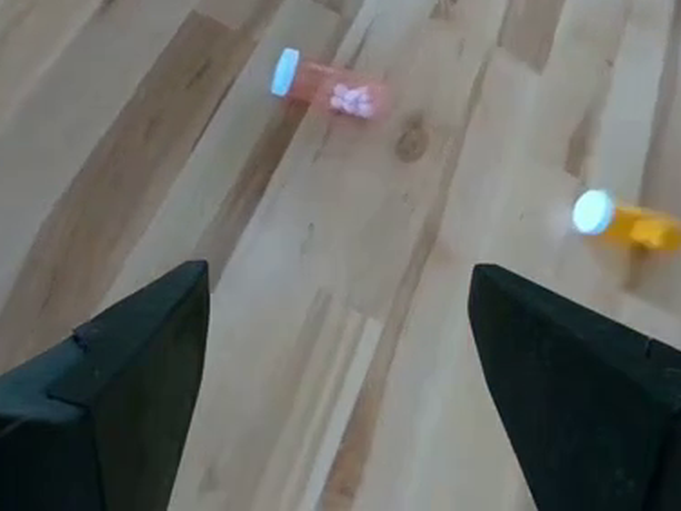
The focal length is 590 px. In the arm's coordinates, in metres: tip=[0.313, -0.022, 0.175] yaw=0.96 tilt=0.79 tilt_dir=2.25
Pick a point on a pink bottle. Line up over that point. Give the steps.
Pink bottle: at (316, 84)
Where the gripper would land: (212, 383)
Gap right in the picture ≈ 0.051 m
Gap up in the picture ≈ 0.171 m
Picture right, in the arm's axes = (cos(yaw), sin(yaw)) = (cos(0.96), sin(0.96)) = (0.574, 0.819)
Picture up, in the arm's axes = (-sin(yaw), cos(yaw)) = (-0.819, 0.574)
Move = gap right × picture right + gap up × picture up = 0.051 × (0.574, 0.819) + 0.171 × (-0.819, 0.574) = (-0.111, 0.140) m
Target = tip + move = (0.313, -0.022) + (-0.111, 0.140) = (0.202, 0.118) m
Distance to move = √((-0.111)² + 0.140²) = 0.179 m
Lined up before the move (within 0.02 m)? 0.179 ≥ 0.02, so no
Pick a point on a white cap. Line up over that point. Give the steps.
White cap: at (593, 212)
Where the gripper would land: (212, 383)
Gap right in the picture ≈ 0.223 m
Gap up in the picture ≈ 0.103 m
Picture right, in the arm's axes = (cos(yaw), sin(yaw)) = (cos(0.96), sin(0.96)) = (0.574, 0.819)
Picture up, in the arm's axes = (-sin(yaw), cos(yaw)) = (-0.819, 0.574)
Move = gap right × picture right + gap up × picture up = 0.223 × (0.574, 0.819) + 0.103 × (-0.819, 0.574) = (0.044, 0.242) m
Target = tip + move = (0.313, -0.022) + (0.044, 0.242) = (0.357, 0.220) m
Distance to move = √(0.044² + 0.242²) = 0.246 m
Lined up before the move (within 0.02 m)? 0.246 ≥ 0.02, so no
